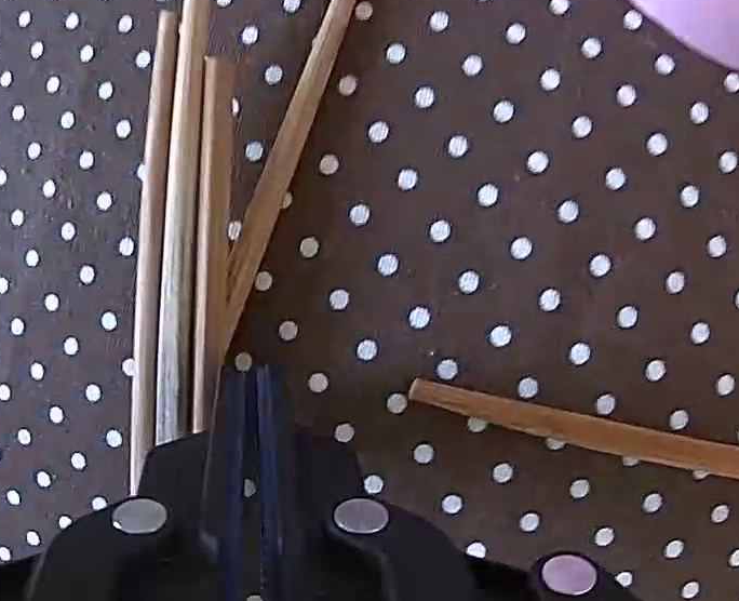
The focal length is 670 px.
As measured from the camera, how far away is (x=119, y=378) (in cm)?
14.0

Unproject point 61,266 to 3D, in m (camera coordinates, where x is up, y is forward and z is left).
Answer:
(0.007, 0.142, 0.071)

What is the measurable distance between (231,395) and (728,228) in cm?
10.1

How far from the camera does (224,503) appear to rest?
8.6 centimetres

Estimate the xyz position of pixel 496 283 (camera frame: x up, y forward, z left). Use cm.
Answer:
(0.3, 12.8, -2.5)

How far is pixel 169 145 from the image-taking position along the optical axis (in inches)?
4.97

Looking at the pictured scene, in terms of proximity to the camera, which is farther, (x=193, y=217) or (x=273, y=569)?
(x=193, y=217)

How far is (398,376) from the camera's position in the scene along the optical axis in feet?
0.431

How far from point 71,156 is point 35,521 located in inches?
3.58

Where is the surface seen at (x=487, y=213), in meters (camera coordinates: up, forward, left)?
(0.016, 0.129, -0.023)

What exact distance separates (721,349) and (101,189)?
138 mm

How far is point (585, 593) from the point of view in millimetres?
71

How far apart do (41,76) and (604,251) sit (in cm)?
13.6

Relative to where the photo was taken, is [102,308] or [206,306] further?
[102,308]

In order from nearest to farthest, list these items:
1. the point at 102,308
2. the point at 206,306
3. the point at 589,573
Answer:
the point at 589,573
the point at 206,306
the point at 102,308

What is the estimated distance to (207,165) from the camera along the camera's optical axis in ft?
0.408

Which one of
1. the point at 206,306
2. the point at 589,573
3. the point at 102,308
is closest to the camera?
the point at 589,573

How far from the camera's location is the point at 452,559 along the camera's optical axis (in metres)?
0.076

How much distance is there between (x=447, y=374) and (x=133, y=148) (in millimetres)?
84

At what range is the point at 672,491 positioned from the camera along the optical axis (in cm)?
12.3

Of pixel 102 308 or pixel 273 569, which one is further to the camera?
pixel 102 308

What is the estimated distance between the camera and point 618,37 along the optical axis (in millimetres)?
124
